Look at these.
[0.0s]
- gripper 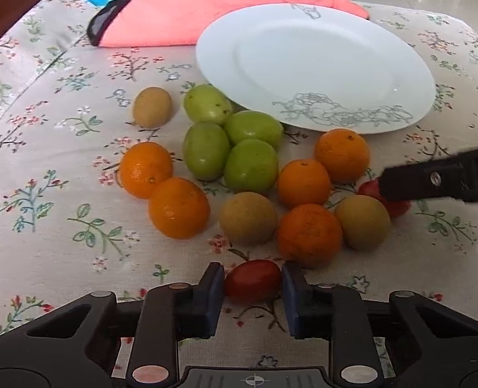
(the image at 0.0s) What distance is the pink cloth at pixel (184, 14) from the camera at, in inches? 12.3in
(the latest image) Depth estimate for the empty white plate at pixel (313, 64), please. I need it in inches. 11.3in
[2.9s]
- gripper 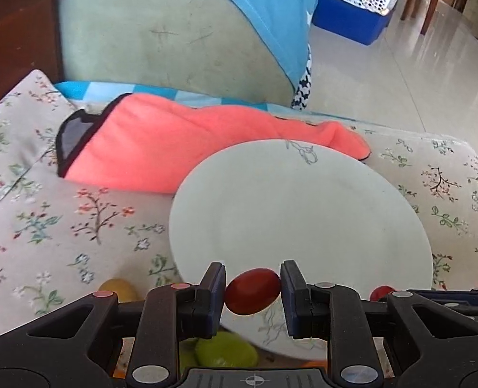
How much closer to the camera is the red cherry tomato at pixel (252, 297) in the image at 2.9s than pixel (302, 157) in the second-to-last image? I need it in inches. 3.5in
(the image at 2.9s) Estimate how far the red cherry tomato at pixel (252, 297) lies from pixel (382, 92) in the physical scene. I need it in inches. 51.2in
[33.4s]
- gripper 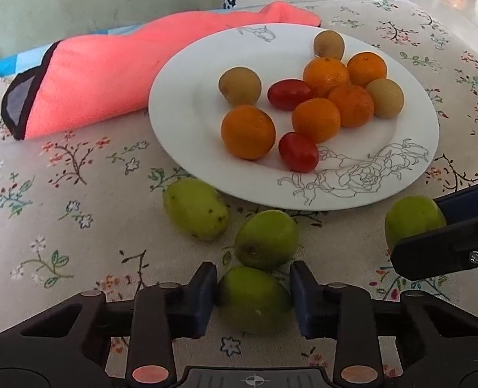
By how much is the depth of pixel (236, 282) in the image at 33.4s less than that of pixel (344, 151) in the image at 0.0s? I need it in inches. 2.2in
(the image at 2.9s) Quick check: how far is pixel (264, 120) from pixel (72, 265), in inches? 8.7in
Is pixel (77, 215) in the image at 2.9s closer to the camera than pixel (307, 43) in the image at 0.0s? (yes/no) yes
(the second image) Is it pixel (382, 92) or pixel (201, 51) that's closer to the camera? pixel (201, 51)
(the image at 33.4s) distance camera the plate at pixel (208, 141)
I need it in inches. 8.5in
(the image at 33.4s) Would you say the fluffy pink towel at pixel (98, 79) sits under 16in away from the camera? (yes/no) yes
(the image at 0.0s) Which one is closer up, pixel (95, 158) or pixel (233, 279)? pixel (233, 279)
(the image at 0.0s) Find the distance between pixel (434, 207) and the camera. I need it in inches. 7.9in
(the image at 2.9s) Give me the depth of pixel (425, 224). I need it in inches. 11.9in
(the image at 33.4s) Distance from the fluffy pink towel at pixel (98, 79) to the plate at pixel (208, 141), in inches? 4.2in
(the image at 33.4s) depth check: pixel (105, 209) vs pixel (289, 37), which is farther pixel (289, 37)
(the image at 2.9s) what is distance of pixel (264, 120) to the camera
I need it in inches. 13.6in
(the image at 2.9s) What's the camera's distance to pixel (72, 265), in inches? 9.0in
